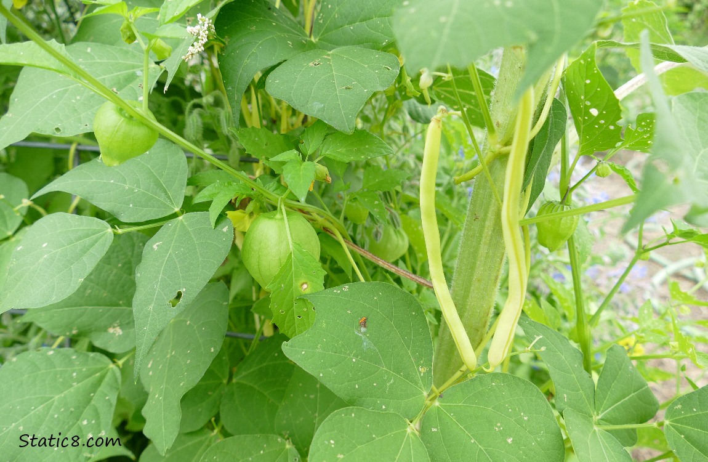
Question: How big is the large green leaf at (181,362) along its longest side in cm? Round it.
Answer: 10 cm

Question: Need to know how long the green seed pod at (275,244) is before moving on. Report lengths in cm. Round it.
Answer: 4 cm

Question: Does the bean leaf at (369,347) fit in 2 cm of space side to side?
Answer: No

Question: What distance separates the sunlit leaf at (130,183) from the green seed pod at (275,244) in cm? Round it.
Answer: 11 cm

